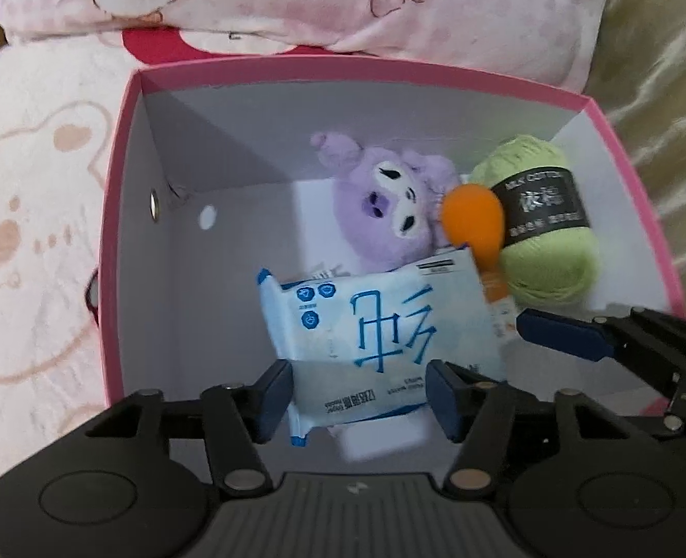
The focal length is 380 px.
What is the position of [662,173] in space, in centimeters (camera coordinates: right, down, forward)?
(50.4, -16.8, 43.4)

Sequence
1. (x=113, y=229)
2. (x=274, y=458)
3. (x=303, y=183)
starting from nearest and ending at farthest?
(x=113, y=229)
(x=274, y=458)
(x=303, y=183)

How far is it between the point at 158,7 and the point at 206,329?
0.924 ft

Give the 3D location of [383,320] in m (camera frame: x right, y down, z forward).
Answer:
(0.017, 0.018, 0.162)

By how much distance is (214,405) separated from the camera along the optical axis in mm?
90

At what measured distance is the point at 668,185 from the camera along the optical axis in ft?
1.35

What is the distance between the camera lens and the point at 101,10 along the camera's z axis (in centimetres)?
22.7

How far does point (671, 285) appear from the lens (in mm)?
170

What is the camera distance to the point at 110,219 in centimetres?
11.4

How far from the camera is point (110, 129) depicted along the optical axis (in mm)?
233

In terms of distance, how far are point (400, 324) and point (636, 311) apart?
0.12 metres

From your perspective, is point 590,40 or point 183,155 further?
point 590,40

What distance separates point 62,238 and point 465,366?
0.25 meters

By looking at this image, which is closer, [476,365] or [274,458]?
[476,365]

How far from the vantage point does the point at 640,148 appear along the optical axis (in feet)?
1.62

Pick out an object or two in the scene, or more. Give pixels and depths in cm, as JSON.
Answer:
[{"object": "blue-and-white wipes pack", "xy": [375, 336], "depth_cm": 16.0}, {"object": "purple plush toy", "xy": [392, 207], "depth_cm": 21.8}, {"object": "green yarn ball", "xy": [546, 223], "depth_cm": 20.6}, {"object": "pink pillow", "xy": [324, 1], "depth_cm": 26.0}, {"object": "pink box", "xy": [116, 228], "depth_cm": 11.8}]

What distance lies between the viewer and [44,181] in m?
0.21

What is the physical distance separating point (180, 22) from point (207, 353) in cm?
28.7
